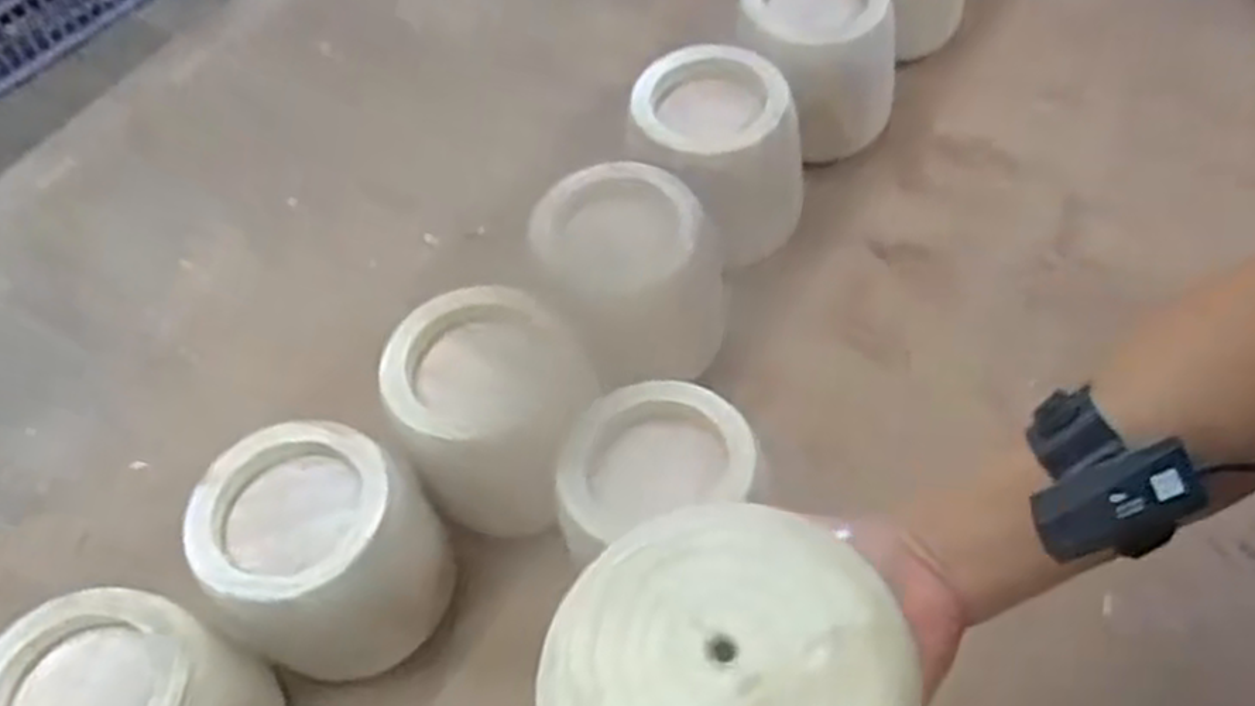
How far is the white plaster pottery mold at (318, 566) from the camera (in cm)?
69.8
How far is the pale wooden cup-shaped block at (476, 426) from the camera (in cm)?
75.3
